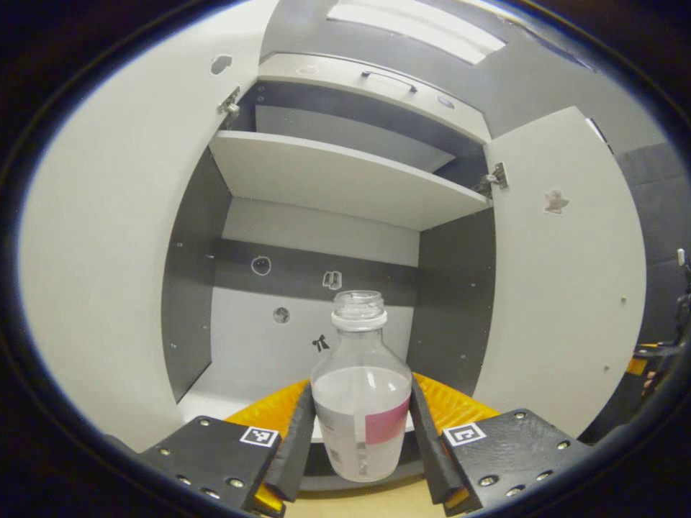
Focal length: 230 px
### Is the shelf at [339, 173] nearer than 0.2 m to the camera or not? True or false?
false

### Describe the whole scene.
A robot-style gripper with black and orange fingers holds a clear, uncapped bottle with a white and pink label. Behind it is an open white and dark grey cabinet with its doors swung wide and stickers on its surfaces. The view is through a fisheye lens, with dark edges around the image.

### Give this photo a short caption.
Gripper holding a bottle before an open cabinet

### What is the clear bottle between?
The clear bottle is between the two fingers of the gripper.

